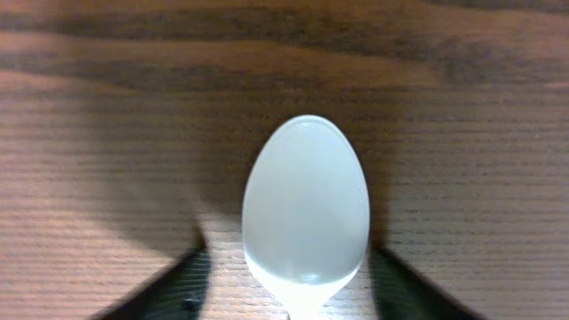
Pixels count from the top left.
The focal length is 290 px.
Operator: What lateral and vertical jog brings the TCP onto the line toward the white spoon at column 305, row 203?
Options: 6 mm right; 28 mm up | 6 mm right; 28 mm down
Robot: 6 mm right; 28 mm up
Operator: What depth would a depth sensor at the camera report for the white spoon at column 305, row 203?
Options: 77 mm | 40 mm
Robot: 77 mm
